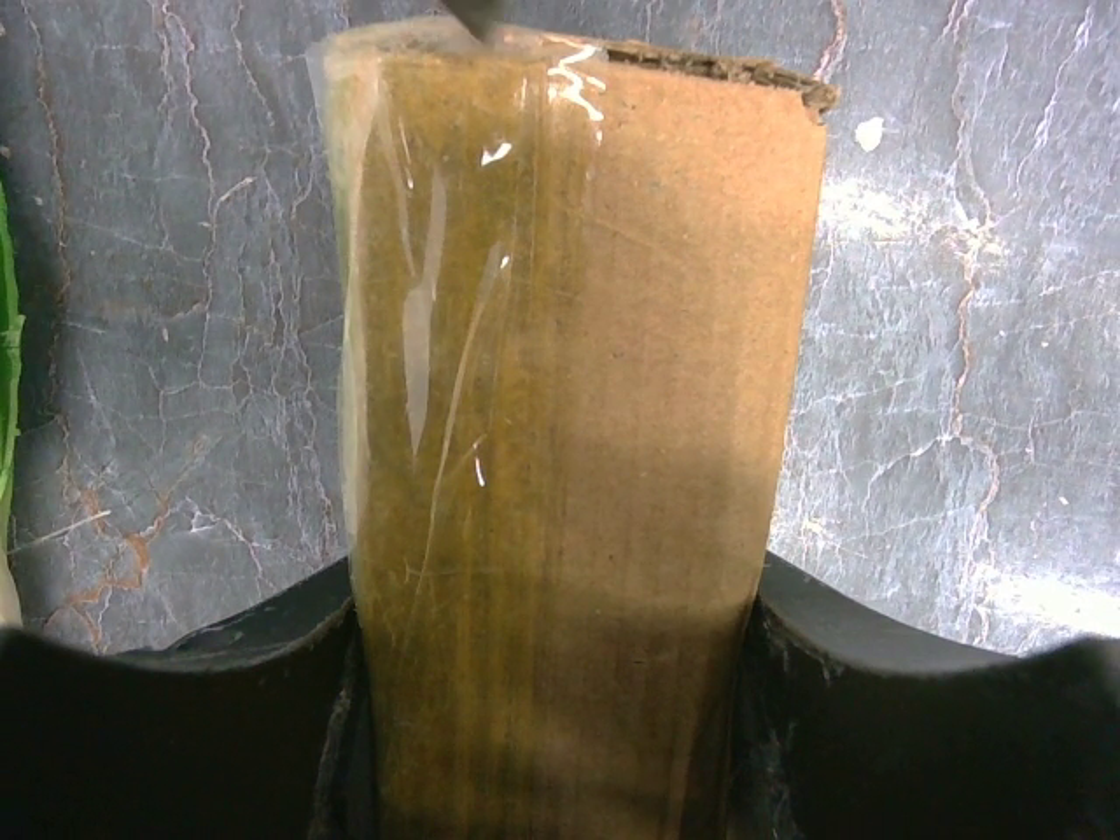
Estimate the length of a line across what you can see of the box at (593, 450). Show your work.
Physical size ≈ 5.2 cm
Edge pixels: (341, 418), (777, 474)
Size in the image = √((777 − 341)² + (474 − 418)²) = 440 px
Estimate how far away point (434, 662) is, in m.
0.084
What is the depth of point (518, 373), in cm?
7.6
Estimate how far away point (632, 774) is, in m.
0.089
